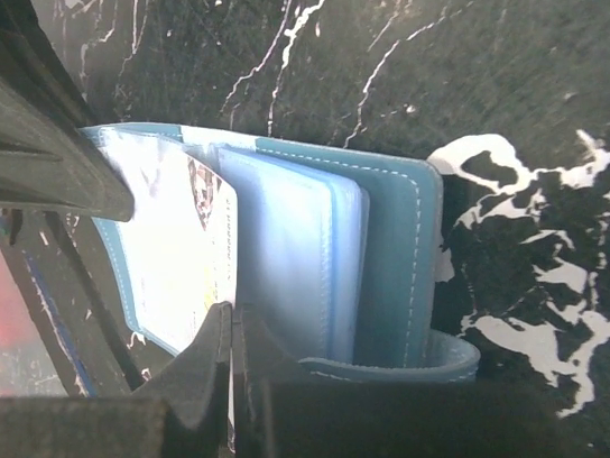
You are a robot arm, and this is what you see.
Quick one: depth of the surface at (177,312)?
188 mm.
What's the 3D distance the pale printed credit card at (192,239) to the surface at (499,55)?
105 mm.
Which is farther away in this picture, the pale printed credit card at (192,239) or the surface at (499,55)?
The pale printed credit card at (192,239).
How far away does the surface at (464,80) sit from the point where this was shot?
104 mm.
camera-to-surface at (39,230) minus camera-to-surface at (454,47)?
231 mm.
